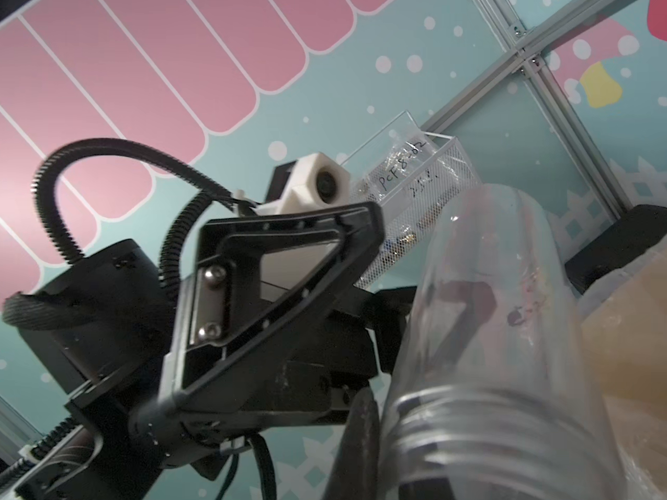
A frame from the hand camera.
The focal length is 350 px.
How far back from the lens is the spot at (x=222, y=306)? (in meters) Roughly 0.155 m.
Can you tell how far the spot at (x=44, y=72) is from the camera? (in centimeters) I'd say 59.1 cm.
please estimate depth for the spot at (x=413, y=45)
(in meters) It's roughly 0.577 m from the lens.
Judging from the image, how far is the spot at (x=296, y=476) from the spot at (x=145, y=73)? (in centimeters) About 69.4 cm apart.
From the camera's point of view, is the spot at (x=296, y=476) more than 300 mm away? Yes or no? yes
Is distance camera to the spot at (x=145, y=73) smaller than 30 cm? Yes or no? no
